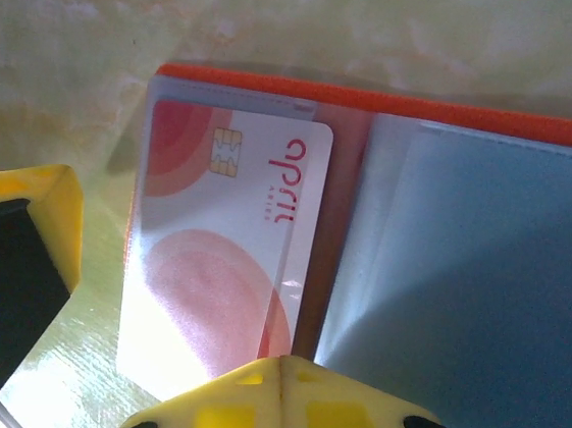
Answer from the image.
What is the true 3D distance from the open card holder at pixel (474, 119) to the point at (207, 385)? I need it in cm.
About 7.4 cm.
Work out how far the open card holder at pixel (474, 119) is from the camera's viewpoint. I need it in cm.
About 8.0 cm.
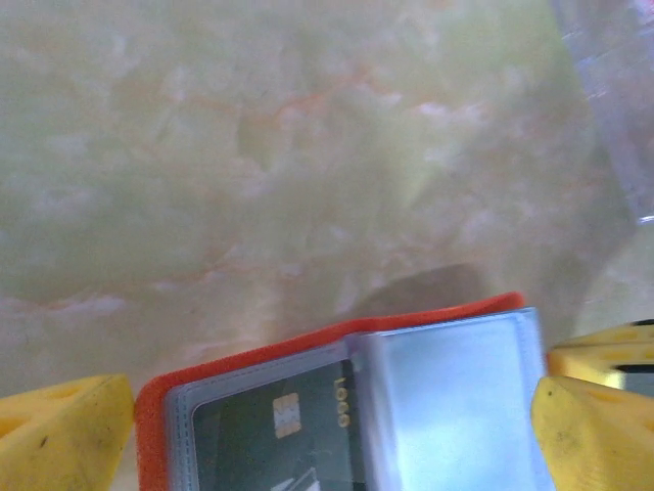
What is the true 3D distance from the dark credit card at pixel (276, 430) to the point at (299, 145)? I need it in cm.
About 9.6 cm.
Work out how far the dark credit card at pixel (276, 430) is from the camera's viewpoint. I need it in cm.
About 11.2 cm.
